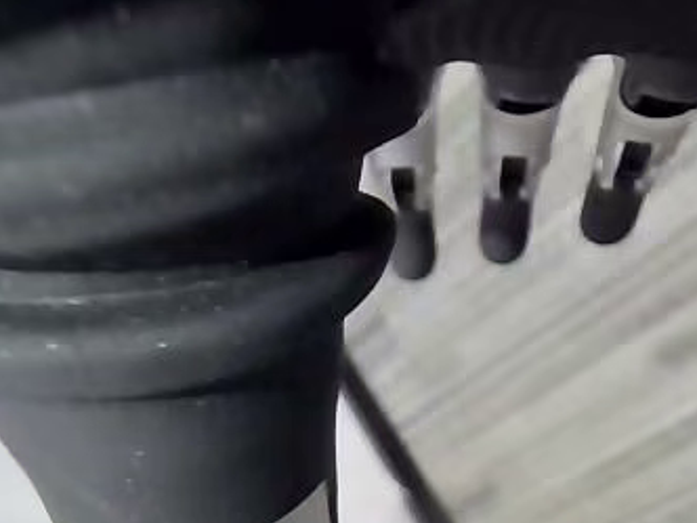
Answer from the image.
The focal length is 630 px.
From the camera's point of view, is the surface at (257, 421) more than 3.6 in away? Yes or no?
no
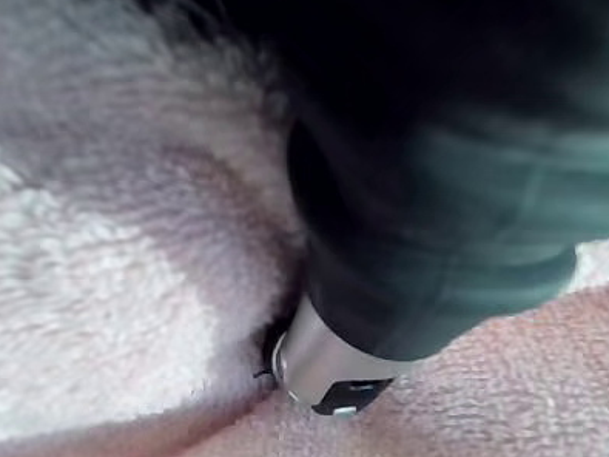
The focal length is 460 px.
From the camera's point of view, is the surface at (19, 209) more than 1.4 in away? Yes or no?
yes
